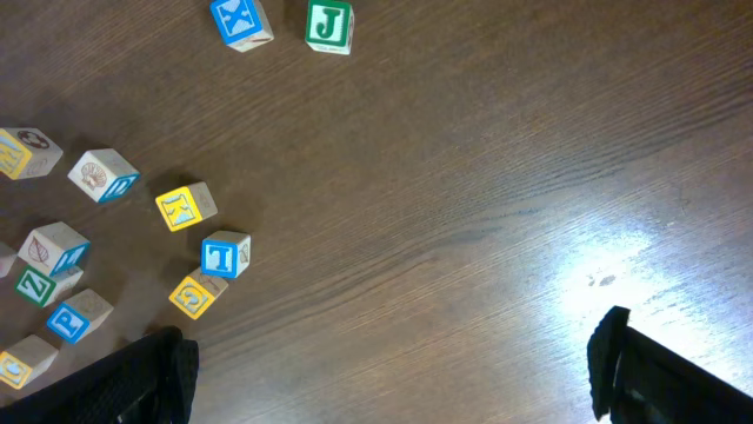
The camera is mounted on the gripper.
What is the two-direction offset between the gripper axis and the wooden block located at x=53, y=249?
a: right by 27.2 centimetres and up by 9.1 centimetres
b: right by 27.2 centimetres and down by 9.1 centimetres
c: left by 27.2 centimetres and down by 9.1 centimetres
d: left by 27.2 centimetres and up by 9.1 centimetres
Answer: c
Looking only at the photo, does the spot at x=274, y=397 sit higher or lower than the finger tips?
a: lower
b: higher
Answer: a
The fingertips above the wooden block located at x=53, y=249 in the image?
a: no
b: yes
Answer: a
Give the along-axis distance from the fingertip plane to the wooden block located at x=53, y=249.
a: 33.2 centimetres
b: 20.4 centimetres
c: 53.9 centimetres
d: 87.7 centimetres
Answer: b
